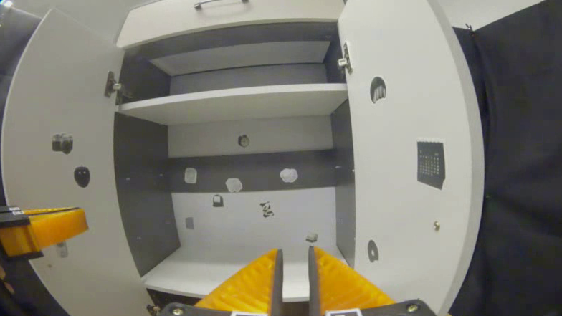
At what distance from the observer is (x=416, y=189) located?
0.181 m

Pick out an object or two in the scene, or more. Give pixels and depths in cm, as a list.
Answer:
- bottom board (212, 266): 53.6 cm

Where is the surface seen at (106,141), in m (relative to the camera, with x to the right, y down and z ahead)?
(-0.345, -0.035, 0.355)

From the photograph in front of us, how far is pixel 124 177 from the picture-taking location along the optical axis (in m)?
0.425

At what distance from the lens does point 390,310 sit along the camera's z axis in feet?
0.201

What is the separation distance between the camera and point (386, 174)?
25.1 cm

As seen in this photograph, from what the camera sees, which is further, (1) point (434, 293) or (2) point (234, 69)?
(2) point (234, 69)

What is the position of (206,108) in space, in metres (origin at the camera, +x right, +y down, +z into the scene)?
(-0.164, -0.122, 0.474)

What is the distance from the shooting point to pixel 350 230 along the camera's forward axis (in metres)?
0.486

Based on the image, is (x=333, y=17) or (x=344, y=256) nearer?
(x=333, y=17)

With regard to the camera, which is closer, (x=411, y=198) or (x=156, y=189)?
(x=411, y=198)

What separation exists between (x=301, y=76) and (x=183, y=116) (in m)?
0.373

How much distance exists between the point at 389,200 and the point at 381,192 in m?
0.023

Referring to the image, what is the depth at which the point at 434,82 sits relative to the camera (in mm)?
141

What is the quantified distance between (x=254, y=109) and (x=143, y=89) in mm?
309

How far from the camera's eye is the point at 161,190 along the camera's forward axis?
1.938 ft

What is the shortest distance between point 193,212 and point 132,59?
20.52 inches

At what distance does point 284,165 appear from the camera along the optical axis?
25.79 inches
